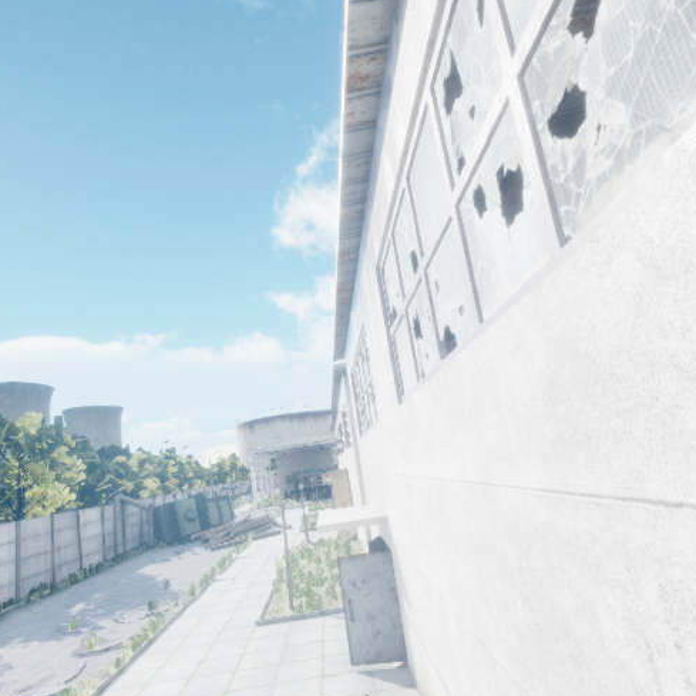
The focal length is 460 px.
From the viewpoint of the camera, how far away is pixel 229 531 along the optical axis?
32455 mm

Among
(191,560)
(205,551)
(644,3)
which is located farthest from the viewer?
(205,551)

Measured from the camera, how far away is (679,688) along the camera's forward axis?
1507 millimetres

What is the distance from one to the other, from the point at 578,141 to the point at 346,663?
35.0 feet

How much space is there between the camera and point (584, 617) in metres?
2.07

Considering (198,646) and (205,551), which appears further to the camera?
(205,551)

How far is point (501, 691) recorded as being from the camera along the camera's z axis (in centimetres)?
336

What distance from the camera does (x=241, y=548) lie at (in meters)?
27.7

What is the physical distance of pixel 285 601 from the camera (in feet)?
47.8

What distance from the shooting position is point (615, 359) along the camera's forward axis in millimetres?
1671

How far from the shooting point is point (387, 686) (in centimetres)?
833

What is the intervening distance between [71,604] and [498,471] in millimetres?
22835

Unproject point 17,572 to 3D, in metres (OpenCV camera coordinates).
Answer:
(-15.94, 10.87, 21.00)

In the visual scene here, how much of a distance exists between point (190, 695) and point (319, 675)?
272 centimetres

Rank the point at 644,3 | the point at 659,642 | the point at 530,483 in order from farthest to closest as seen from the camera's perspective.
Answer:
the point at 644,3 > the point at 530,483 > the point at 659,642

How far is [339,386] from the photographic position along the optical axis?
22374 mm

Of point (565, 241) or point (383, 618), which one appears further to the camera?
point (383, 618)

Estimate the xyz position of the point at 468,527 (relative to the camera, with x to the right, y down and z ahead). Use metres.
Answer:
(1.00, 1.49, 3.71)

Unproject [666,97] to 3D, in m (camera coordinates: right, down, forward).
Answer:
(4.29, -3.35, 6.44)

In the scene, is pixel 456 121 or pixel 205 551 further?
pixel 205 551

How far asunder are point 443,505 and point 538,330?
282 centimetres

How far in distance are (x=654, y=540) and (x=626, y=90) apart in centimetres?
647

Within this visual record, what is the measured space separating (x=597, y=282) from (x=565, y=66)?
4891 mm
